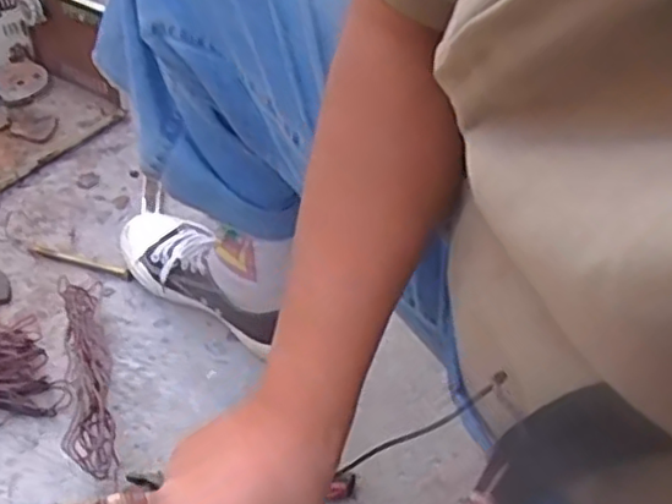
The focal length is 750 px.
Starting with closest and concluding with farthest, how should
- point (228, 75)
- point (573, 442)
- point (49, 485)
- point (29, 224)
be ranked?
point (573, 442) → point (228, 75) → point (49, 485) → point (29, 224)

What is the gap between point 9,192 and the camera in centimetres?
93.4

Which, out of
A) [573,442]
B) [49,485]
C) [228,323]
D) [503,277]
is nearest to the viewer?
[573,442]

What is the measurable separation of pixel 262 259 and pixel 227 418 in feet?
0.909

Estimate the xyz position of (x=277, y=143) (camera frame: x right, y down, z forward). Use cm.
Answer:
(-4.2, -7.5, 51.6)

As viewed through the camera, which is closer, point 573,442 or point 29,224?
point 573,442

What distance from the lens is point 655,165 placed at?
193mm

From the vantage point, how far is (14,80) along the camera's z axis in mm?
1105

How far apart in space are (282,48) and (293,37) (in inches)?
0.45

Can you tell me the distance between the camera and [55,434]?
0.681m

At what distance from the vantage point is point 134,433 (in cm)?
68.4

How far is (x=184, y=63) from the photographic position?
1.703 feet

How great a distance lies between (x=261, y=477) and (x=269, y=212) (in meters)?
0.296

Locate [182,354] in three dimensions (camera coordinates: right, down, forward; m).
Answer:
(-0.156, 0.103, 0.754)

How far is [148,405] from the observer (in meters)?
0.705

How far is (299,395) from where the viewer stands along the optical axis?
0.393 meters

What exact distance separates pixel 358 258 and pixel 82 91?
0.897 m

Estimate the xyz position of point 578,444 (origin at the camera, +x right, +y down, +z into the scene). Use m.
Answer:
(0.087, 0.070, 0.297)

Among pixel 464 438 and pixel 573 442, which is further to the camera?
pixel 464 438

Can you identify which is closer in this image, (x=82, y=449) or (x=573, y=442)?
(x=573, y=442)

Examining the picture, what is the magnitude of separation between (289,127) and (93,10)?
61.3 cm

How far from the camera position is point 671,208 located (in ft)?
0.576

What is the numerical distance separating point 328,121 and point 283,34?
118mm
